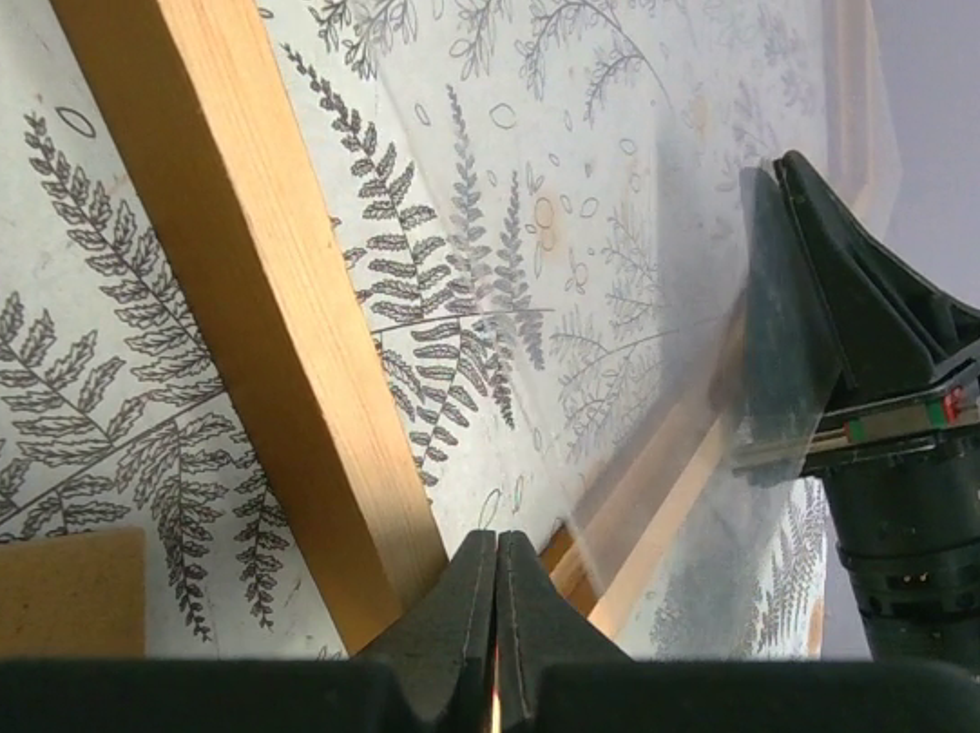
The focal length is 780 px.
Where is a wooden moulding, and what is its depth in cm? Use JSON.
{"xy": [176, 60], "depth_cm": 9.2}
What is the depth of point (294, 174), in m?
0.106
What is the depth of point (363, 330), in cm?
11.9
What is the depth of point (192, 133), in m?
0.097
